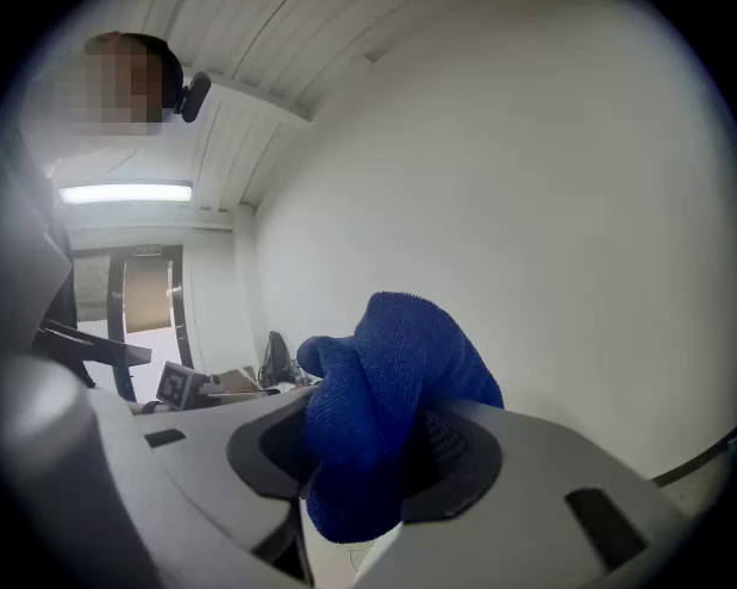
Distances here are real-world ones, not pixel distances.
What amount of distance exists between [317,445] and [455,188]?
0.74 m

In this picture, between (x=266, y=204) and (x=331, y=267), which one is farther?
(x=266, y=204)

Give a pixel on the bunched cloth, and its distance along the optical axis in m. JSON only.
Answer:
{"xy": [383, 403], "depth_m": 0.078}

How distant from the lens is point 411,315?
0.09 metres

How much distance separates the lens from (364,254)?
2.704 feet

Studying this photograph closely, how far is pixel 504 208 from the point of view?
457 millimetres

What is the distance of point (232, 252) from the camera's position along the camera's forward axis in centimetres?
174.9

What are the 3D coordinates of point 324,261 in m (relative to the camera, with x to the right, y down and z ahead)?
(-0.255, -0.193, 1.014)

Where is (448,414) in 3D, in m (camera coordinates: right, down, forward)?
(0.036, 0.055, 0.069)

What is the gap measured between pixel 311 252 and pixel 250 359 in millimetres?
1329

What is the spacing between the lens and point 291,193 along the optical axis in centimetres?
125.0

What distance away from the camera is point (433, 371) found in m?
0.09

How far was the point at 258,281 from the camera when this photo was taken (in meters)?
1.68

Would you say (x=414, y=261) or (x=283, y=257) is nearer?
(x=414, y=261)

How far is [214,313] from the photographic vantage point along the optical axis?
1495 mm

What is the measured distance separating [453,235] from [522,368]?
49.2cm

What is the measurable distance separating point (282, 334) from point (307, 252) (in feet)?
2.45
